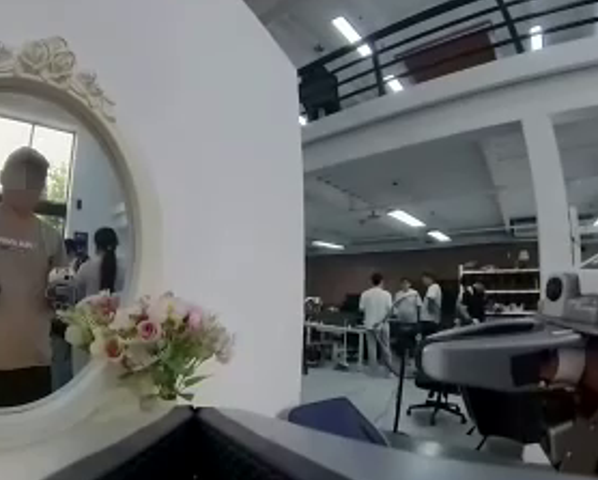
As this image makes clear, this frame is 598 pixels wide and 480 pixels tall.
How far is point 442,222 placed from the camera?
599.5 centimetres

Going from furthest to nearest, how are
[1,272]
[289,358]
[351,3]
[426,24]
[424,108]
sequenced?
1. [351,3]
2. [426,24]
3. [424,108]
4. [289,358]
5. [1,272]

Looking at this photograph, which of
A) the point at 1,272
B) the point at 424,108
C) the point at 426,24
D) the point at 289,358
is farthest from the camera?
the point at 426,24

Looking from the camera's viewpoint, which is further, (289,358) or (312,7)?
(312,7)

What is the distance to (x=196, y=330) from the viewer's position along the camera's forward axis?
1.618 ft

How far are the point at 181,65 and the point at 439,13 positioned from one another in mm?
3267

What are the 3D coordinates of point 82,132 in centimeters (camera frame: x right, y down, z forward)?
(-37.9, -20.8, 48.7)

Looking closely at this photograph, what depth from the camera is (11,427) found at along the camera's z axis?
321 millimetres

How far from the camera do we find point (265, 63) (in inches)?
41.78

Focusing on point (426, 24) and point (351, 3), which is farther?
point (351, 3)

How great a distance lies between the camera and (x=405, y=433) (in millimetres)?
3057

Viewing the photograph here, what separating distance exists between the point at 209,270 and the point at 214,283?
3.5 centimetres

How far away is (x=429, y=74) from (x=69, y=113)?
10.876 feet

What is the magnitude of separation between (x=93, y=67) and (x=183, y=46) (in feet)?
0.960

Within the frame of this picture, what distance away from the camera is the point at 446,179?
4.250 metres

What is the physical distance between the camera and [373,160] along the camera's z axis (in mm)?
3334

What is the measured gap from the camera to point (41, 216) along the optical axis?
0.425 m

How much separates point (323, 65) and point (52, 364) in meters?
4.040

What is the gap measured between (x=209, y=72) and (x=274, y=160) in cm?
33.8

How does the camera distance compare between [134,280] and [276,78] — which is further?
[276,78]

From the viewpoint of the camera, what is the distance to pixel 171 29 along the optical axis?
0.686 meters

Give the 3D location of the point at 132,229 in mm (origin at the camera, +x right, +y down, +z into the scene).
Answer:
(-310, -24, 556)

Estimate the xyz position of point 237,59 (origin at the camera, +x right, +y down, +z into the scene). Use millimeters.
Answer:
(-158, -552, 915)
